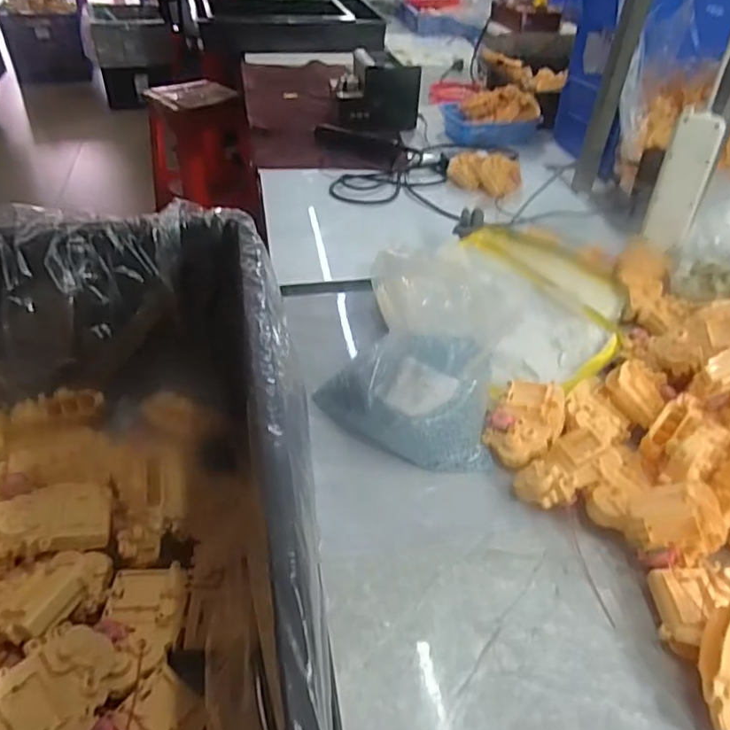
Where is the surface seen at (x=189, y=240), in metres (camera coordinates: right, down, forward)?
(-0.177, -0.126, 0.598)

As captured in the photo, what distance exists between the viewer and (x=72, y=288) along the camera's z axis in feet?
1.90

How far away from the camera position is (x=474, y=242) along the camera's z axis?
81.8 centimetres

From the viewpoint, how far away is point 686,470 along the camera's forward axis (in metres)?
0.52

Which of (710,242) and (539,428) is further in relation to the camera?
(710,242)

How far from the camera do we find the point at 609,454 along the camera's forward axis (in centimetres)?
53.7

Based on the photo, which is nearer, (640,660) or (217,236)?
(640,660)

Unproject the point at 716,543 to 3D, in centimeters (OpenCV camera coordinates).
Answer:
(29.0, 14.7, 48.0)

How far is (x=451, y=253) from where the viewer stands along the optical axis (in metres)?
0.80

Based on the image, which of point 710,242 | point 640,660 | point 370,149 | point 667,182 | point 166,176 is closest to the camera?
point 640,660

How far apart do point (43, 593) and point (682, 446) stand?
540 millimetres

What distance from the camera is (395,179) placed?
3.644 feet

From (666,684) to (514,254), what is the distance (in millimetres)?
537

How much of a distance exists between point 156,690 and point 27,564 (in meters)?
0.17

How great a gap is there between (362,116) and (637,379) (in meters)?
0.92

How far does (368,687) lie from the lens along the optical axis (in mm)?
452

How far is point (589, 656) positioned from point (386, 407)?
0.27 m

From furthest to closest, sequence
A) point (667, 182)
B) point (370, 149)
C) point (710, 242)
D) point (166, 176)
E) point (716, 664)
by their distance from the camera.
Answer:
point (166, 176) > point (370, 149) > point (710, 242) > point (667, 182) > point (716, 664)

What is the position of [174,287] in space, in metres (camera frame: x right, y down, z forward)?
(-0.196, -0.081, 0.616)

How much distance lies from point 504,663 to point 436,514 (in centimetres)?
14.0

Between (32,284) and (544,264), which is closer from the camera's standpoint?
(32,284)

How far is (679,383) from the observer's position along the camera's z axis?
2.143ft

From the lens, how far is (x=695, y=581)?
48.6 centimetres
